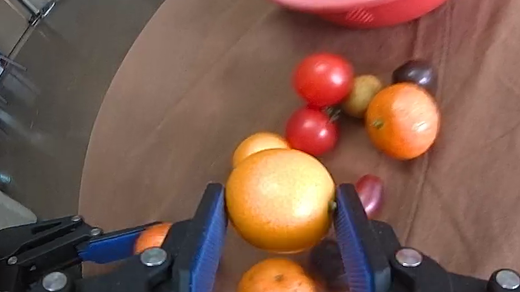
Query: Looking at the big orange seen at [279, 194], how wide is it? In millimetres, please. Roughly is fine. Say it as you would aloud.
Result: thirty-six millimetres
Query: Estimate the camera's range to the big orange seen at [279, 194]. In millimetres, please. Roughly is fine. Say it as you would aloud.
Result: one hundred seven millimetres
